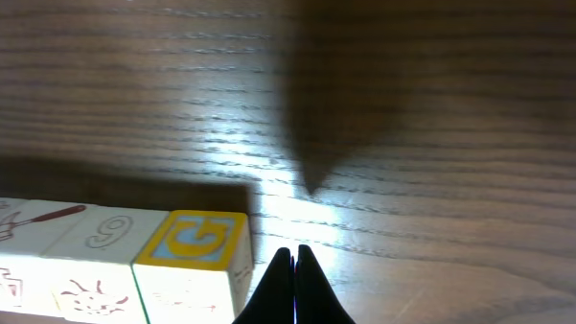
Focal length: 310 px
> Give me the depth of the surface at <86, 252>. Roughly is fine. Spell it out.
Four inches
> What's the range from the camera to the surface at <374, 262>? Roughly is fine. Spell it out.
Five inches
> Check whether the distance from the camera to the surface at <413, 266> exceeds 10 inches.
No
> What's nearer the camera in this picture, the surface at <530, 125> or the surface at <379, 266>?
The surface at <530, 125>
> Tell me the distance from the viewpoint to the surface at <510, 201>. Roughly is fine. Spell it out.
Four inches
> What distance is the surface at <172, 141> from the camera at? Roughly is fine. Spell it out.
Four inches
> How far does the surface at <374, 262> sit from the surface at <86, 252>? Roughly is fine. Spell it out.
Four inches
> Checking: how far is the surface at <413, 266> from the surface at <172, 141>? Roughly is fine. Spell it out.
Four inches
